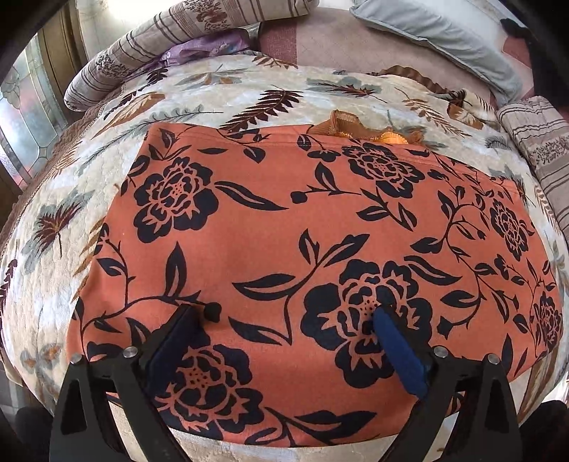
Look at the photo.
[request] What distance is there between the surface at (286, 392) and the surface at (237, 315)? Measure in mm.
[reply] Roughly 45 millimeters.
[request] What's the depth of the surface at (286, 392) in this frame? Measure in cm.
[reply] It's 8.4 centimeters away.
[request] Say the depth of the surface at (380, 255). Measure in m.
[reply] It's about 0.121 meters away.
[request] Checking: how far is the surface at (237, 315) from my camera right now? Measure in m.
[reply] About 0.102 meters.
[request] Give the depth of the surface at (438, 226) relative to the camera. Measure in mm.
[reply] It's 137 millimeters away.
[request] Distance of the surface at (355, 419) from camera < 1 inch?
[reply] nope
